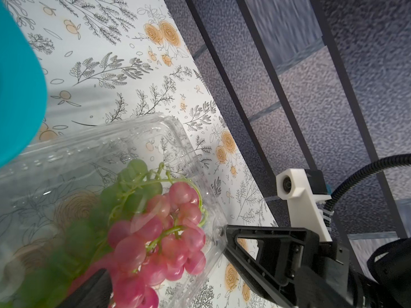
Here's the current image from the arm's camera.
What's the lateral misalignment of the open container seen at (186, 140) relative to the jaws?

It comes to 1.9 cm left.

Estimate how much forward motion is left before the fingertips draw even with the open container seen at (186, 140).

About 19.7 cm, forward only.

